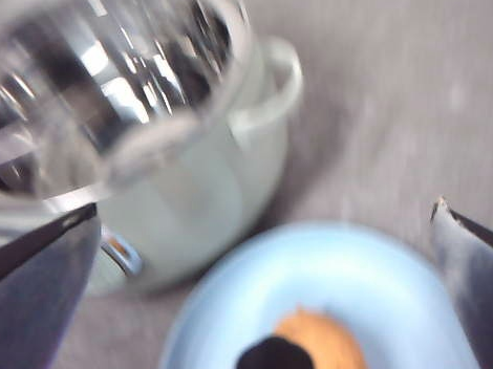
Q: from the fingertips, is the plate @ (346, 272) under 5.5 in away
Return a boolean.
A: False
